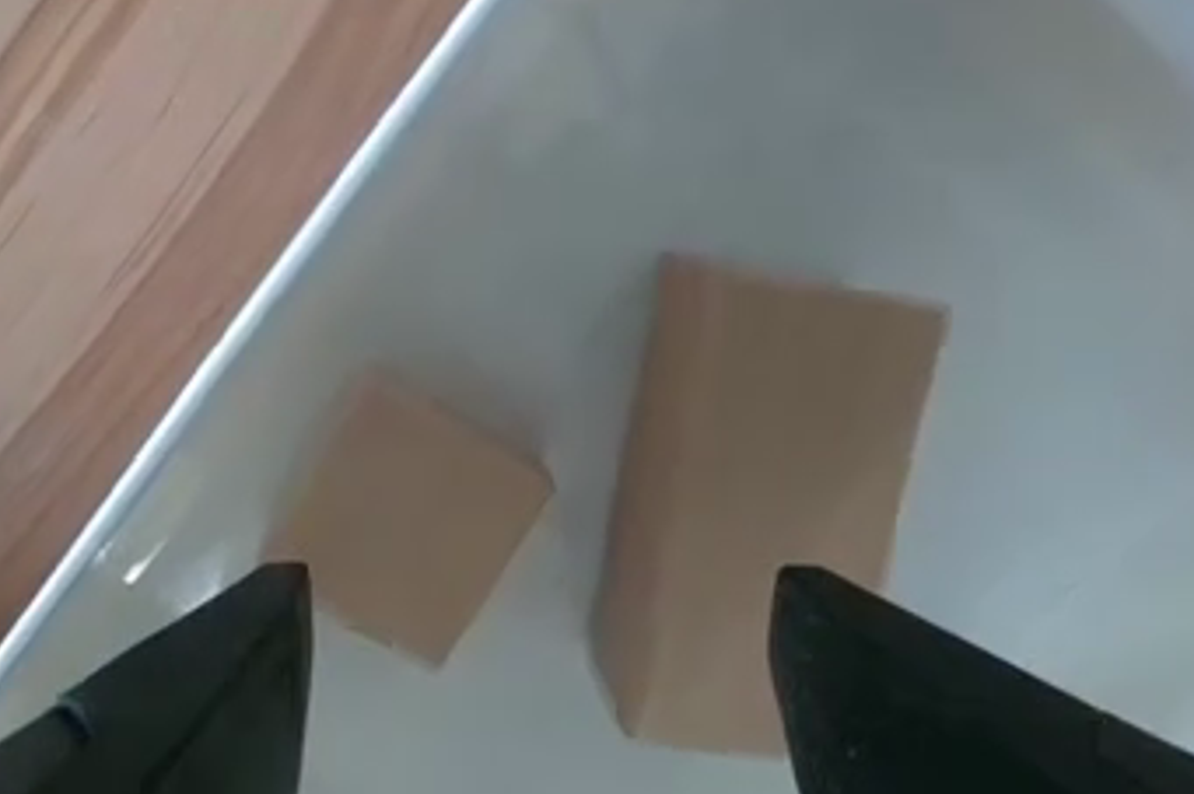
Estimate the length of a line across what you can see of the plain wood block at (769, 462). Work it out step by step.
True size: about 6.2 cm
Edge pixels: (711, 749), (804, 290)
Apparent size = sqrt((804 - 711)^2 + (749 - 290)^2) = 468 px
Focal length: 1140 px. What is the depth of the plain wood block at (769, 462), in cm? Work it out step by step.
Depth = focal length * true size / apparent size = 1140 * 6.2 / 468 = 15.1 cm
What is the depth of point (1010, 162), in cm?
16.6
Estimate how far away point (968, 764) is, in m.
0.075
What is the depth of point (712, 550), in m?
0.146
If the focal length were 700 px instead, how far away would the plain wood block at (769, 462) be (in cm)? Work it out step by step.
Depth = focal length * true size / apparent size = 700 * 6.2 / 468 = 9.3 cm
